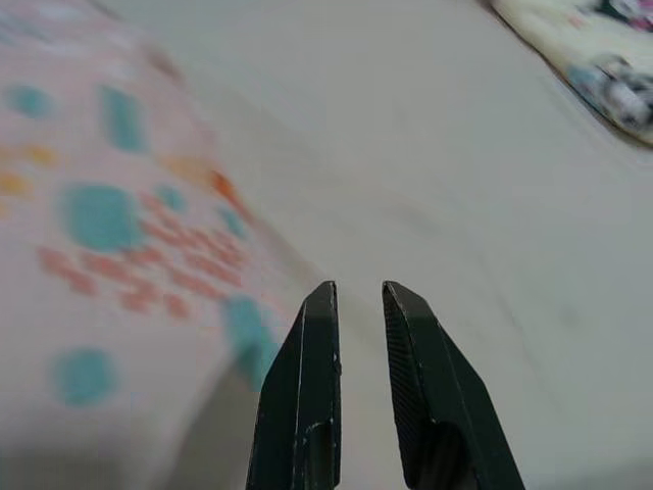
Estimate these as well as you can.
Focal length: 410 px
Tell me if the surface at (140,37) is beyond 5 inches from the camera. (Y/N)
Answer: Y
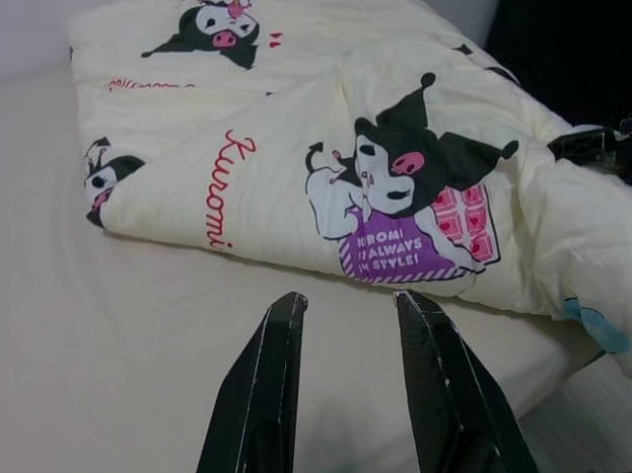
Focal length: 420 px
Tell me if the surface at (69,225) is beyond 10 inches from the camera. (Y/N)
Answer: Y
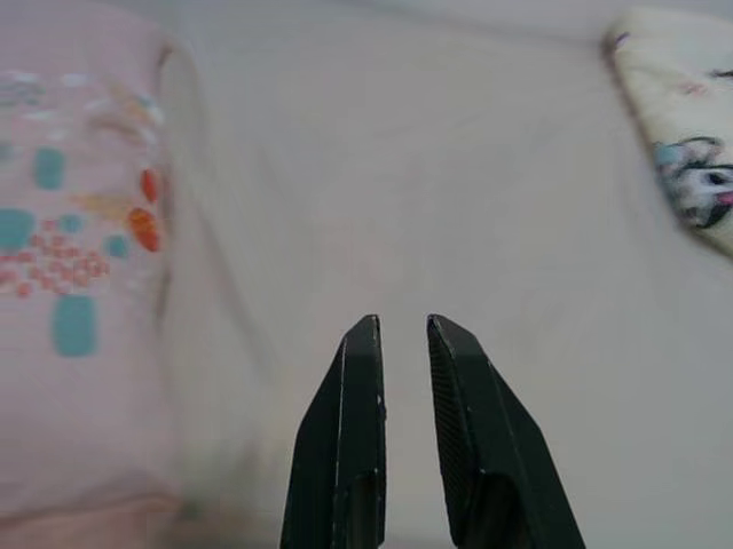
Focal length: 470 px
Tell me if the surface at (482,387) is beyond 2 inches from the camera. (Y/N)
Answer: Y
